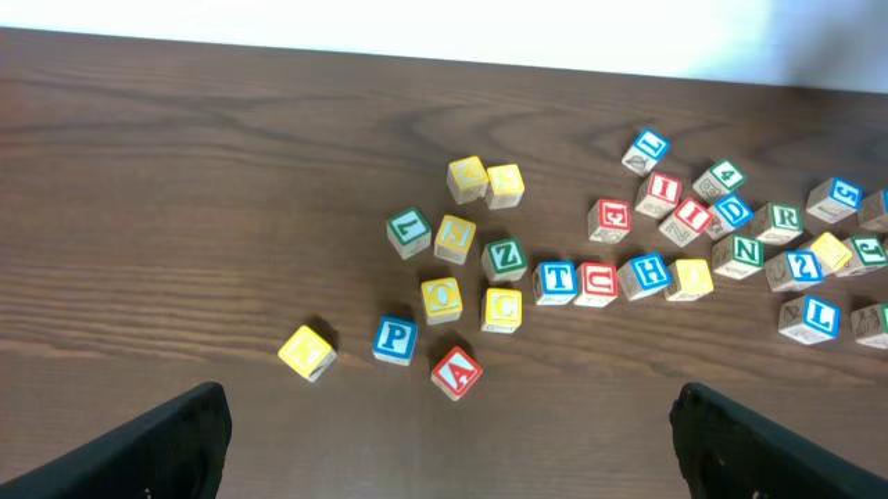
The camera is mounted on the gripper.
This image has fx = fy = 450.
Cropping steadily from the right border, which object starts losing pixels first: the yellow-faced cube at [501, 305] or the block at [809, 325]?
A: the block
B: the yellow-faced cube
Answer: A: the block
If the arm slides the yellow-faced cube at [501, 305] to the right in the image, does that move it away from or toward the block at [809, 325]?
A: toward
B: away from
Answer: A: toward
